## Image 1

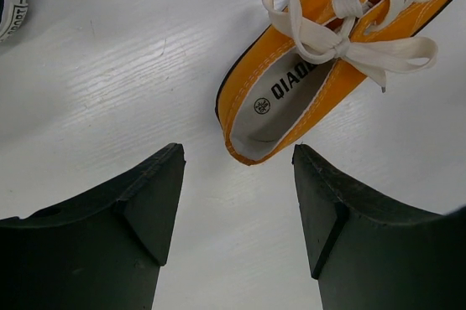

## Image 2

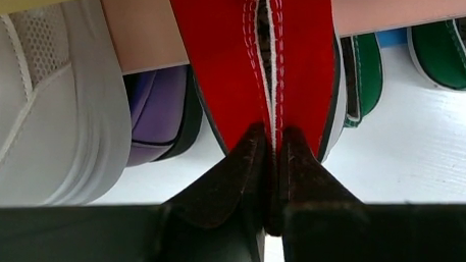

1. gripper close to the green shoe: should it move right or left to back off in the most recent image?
left
